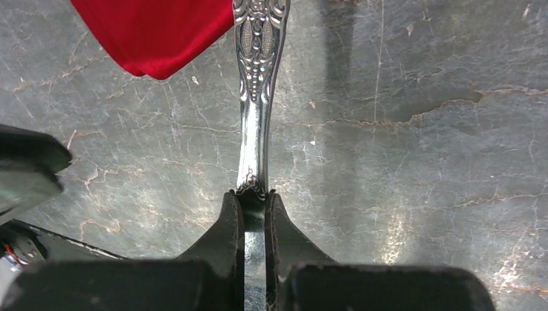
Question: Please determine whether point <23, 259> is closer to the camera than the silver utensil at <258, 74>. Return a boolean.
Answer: False

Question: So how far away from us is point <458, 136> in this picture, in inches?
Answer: 6.2 inches.

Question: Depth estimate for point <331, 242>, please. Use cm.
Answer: 22.8 centimetres.

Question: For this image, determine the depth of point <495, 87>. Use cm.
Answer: 14.2 centimetres.

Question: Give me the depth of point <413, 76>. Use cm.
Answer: 15.1 centimetres.

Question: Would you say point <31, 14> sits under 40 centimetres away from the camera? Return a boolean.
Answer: True

